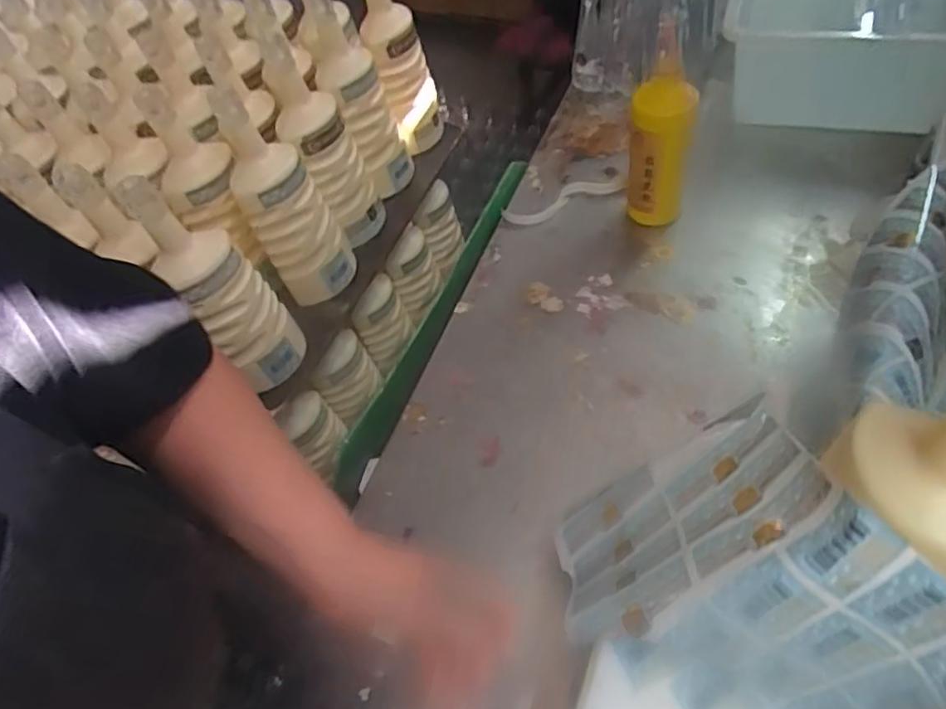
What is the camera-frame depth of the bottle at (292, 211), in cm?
71.1
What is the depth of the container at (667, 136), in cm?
80.1
